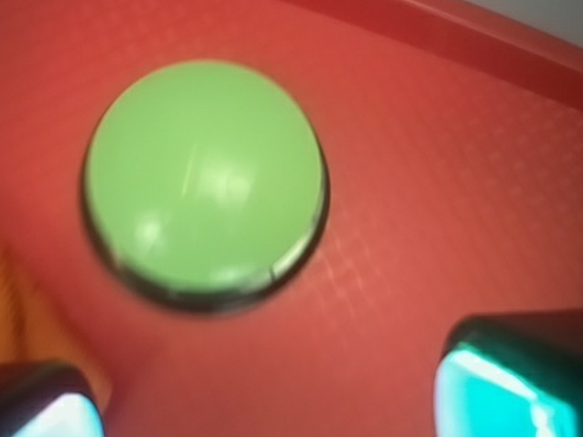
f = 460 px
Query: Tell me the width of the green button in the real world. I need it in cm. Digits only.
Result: 7.4
